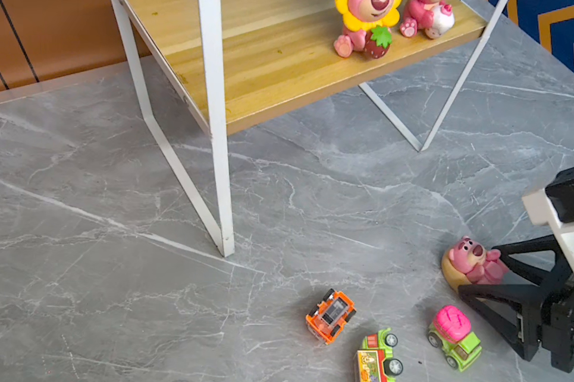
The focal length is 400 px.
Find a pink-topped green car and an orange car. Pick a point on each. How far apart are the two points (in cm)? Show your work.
Pink-topped green car: pixel (455, 335), depth ~ 35.9 cm
Orange car: pixel (331, 315), depth ~ 35.7 cm
Difference across the image ~ 11.4 cm
Depth difference = 35.9 - 35.7 = 0.2 cm
Straight-line distance = sqrt(difference across the image**2 + depth difference**2) = sqrt(11.4**2 + 0.2**2) = 11.4 cm
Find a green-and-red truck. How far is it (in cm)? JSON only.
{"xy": [378, 365], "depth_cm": 34.1}
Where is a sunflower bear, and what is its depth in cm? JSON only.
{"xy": [369, 3], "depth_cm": 29.2}
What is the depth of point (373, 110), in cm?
54.2
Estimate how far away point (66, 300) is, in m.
0.363
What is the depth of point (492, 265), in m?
0.396
